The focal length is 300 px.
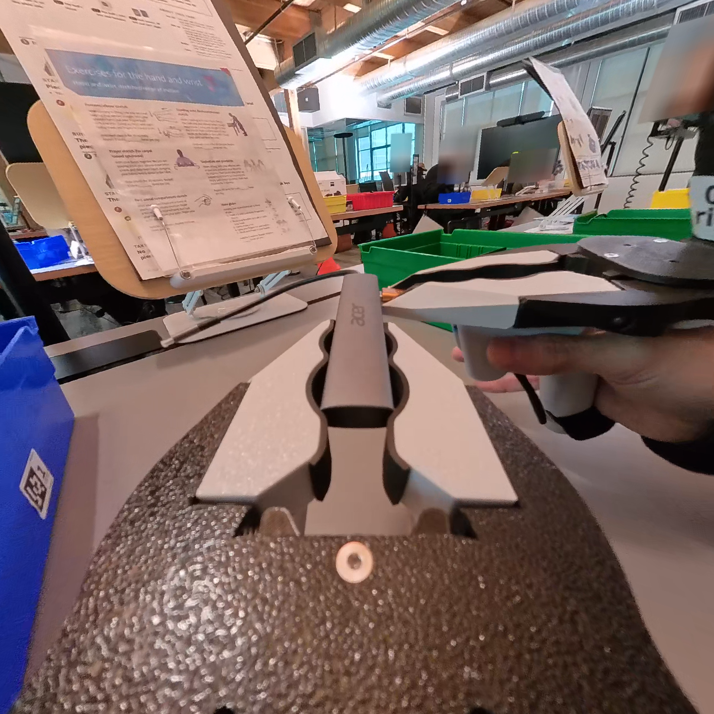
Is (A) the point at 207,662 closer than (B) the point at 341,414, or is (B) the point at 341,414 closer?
(A) the point at 207,662

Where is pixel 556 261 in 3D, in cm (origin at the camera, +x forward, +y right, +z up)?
(15.9, 10.6, 5.0)

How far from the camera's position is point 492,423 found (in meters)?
0.082

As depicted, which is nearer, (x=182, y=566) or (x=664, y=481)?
(x=182, y=566)

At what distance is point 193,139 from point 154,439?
0.395 metres

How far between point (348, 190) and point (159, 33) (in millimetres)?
4844

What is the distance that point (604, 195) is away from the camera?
175.02 inches

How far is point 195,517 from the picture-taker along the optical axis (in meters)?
0.060

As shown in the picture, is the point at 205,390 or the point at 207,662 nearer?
the point at 207,662

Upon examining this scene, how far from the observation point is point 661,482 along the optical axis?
194 mm

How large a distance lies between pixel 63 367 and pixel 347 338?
484 mm

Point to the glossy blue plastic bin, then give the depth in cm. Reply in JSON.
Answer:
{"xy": [23, 425], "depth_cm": 20.1}

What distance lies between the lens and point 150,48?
0.393m

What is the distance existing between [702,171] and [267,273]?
0.428 meters

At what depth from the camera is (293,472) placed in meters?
0.068

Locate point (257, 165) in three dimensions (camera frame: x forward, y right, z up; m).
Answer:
(0.455, -0.151, 0.291)

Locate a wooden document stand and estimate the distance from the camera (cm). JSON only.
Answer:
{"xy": [96, 239], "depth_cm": 33.1}

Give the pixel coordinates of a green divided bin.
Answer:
[425,247]

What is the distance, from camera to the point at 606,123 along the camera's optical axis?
1787 millimetres

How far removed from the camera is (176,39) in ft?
1.374
